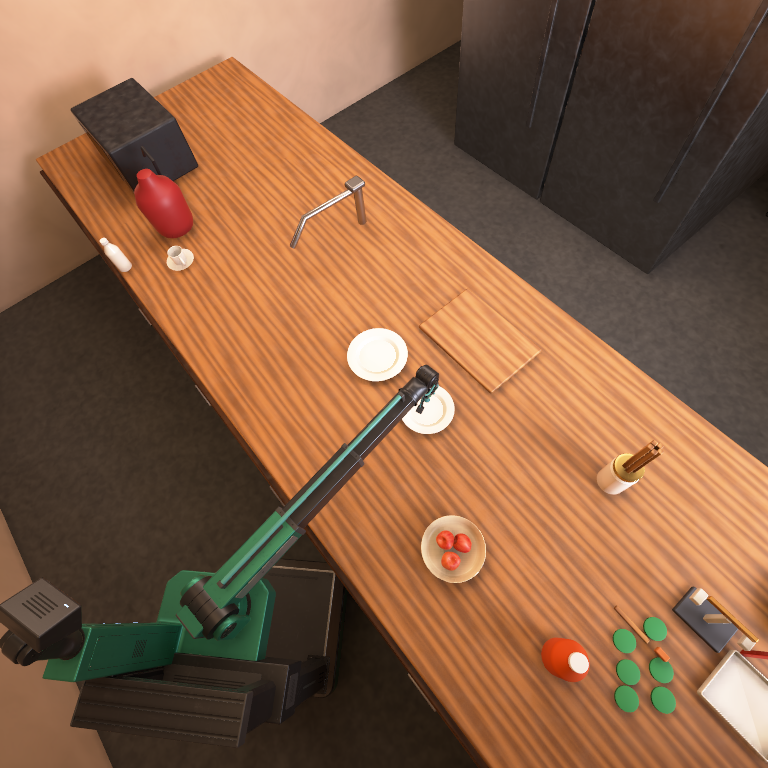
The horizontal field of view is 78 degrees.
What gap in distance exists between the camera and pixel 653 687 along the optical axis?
1441 mm

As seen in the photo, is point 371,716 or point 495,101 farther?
point 495,101

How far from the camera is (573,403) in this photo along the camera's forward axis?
6.131 ft

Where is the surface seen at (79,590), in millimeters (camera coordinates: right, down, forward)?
(-1648, 1118, 2556)

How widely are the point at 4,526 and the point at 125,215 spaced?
1907 mm

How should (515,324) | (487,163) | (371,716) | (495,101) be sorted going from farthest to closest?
(487,163) > (495,101) > (371,716) > (515,324)

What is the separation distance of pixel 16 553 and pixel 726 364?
4.277 m

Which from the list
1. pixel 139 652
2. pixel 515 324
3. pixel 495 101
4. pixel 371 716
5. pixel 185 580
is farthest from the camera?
pixel 495 101

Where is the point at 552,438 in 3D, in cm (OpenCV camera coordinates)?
(64.6, 20.9, 181.2)

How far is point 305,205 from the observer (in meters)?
2.465

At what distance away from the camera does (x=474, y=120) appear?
3555 mm

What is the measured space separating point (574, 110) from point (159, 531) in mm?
3479

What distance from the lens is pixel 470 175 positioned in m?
3.741

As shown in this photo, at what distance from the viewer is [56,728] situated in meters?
2.071

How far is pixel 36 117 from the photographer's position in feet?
9.289

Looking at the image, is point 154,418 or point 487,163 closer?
point 154,418

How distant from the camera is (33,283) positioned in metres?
3.480

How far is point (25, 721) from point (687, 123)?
4.112m

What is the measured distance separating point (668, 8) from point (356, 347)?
212.9cm

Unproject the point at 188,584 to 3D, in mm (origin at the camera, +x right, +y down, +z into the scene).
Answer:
(-576, 591, 1392)

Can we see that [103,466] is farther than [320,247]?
Yes

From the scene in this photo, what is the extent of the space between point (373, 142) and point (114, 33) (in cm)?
192.8

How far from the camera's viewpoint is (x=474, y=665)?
1501mm
